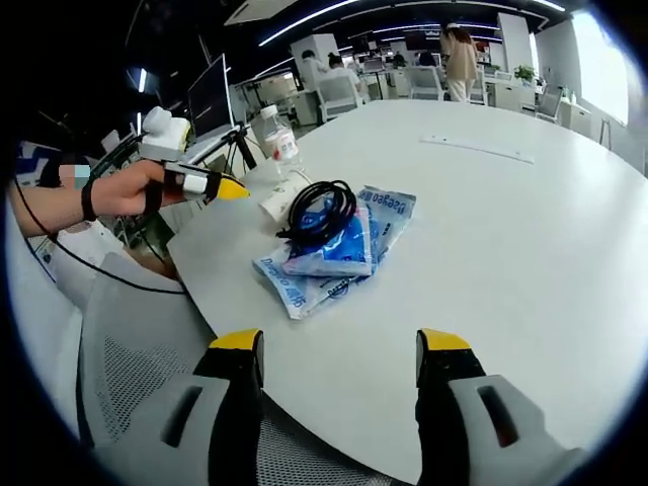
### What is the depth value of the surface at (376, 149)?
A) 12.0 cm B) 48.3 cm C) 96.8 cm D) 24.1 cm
B

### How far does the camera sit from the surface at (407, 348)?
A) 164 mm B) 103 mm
A

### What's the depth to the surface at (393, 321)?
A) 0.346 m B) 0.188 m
B

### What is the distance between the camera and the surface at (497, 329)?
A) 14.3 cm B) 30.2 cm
A

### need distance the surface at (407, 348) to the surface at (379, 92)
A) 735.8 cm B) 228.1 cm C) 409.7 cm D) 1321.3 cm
C

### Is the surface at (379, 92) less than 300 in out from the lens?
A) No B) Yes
B

